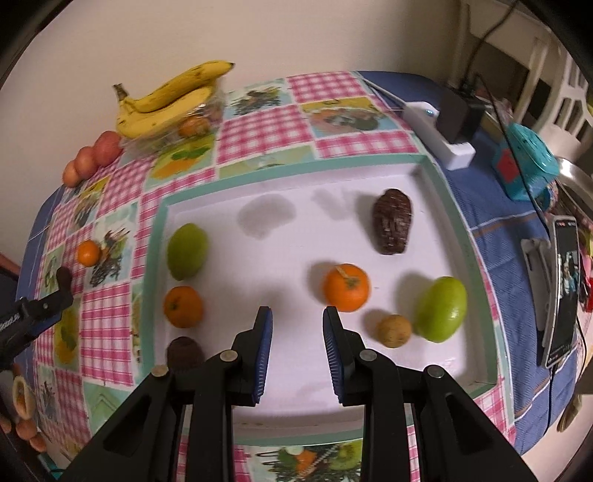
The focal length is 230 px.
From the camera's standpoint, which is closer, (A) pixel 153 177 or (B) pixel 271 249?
(B) pixel 271 249

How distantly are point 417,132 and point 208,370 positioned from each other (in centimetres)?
33.7

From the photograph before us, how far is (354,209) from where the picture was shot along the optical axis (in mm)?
209

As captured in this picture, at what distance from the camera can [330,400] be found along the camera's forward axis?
0.149m

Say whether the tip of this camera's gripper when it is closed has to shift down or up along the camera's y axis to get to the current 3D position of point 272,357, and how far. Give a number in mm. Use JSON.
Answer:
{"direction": "down", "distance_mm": 45}

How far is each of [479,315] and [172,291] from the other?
262 mm

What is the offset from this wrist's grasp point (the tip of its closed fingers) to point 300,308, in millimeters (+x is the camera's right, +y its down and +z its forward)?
(2, 7, 51)

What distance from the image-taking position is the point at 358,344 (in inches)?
3.30

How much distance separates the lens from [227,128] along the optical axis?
29.5 centimetres

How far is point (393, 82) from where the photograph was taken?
317 mm

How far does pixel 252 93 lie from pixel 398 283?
0.397 m

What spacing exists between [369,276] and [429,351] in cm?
8.4

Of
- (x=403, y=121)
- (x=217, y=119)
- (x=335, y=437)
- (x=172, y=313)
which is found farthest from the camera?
(x=217, y=119)

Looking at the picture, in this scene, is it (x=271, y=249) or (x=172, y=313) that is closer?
(x=172, y=313)

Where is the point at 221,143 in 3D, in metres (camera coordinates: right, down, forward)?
(-0.102, -0.154, 0.275)

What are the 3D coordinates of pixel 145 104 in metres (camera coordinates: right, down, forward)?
(-0.243, -0.244, 0.248)

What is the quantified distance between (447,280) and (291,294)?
124mm

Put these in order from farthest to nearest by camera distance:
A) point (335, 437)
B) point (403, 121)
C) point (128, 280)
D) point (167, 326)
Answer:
point (403, 121) → point (128, 280) → point (167, 326) → point (335, 437)

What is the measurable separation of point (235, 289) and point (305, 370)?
9.1 cm

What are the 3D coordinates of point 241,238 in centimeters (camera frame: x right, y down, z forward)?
(-5.1, -1.6, 21.2)

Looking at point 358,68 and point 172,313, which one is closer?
point 172,313

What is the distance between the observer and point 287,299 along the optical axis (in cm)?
18.4

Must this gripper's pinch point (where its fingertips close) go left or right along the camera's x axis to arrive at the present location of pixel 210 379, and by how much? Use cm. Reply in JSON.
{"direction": "left", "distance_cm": 2.9}

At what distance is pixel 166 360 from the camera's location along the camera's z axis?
0.496 feet

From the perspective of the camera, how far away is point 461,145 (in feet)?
0.663

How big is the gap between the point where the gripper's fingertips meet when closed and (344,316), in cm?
5.9

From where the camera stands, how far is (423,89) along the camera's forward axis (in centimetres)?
30.7
